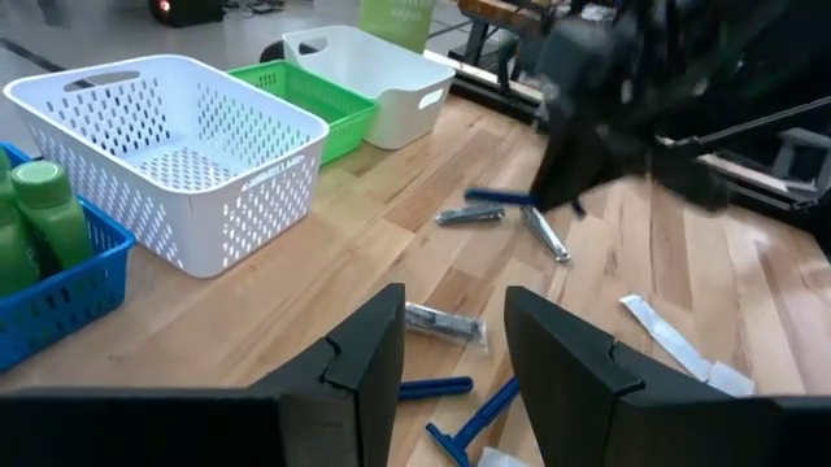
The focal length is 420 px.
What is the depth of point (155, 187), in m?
0.247
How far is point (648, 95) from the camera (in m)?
0.249
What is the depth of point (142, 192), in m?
0.260
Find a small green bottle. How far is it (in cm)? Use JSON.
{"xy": [49, 208], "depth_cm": 21.7}
